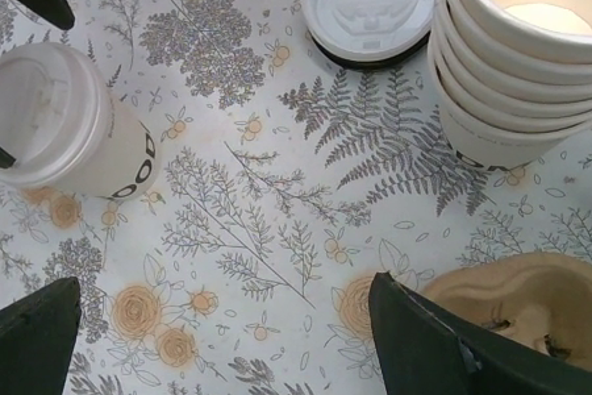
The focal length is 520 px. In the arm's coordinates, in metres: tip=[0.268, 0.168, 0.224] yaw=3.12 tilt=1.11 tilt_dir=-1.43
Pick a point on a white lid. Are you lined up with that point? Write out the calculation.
White lid: pixel (37, 104)
Where the gripper would land if lowered straight down: (326, 316)
Gap right in the image ≈ -0.140 m
Gap up in the image ≈ 0.114 m
Image right, in the arm's axes = (cos(yaw), sin(yaw)) = (cos(3.12), sin(3.12)) = (-1.000, 0.022)
Image up, in the arm's axes = (-sin(yaw), cos(yaw)) = (-0.022, -1.000)
Move = gap right × image right + gap up × image up = -0.140 × (-1.000, 0.022) + 0.114 × (-0.022, -1.000) = (0.137, -0.117) m
Target = tip + move = (0.268, 0.168) + (0.137, -0.117) = (0.405, 0.051) m
Distance to move = √(0.137² + (-0.117)²) = 0.180 m
Lined up (within 0.02 m)? 0.180 ≥ 0.02, so no
